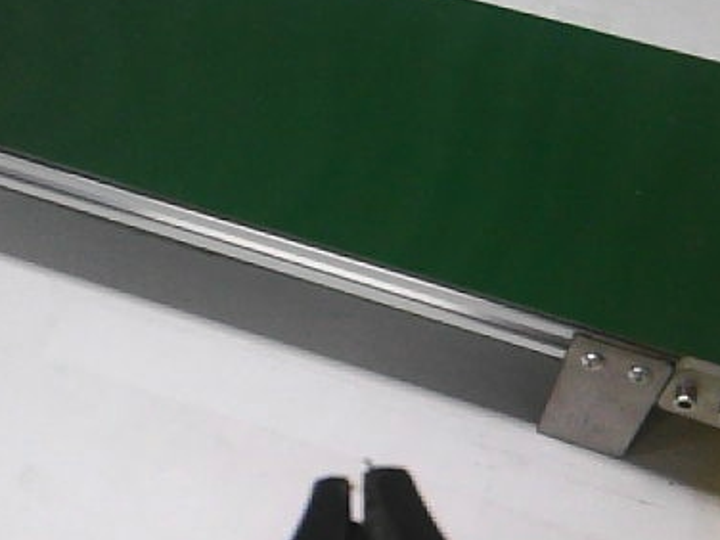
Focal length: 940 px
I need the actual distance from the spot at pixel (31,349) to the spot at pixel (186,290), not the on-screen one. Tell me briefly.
Roughly 6.6 centimetres in a straight line.
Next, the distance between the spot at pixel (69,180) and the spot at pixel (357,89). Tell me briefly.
It comes to 11.6 centimetres.
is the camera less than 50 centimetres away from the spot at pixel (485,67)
Yes
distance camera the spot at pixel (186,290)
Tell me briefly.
That's 40.1 centimetres.
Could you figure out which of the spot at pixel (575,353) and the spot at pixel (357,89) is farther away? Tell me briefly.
The spot at pixel (357,89) is further.
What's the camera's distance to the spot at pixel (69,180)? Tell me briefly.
34.5 centimetres.
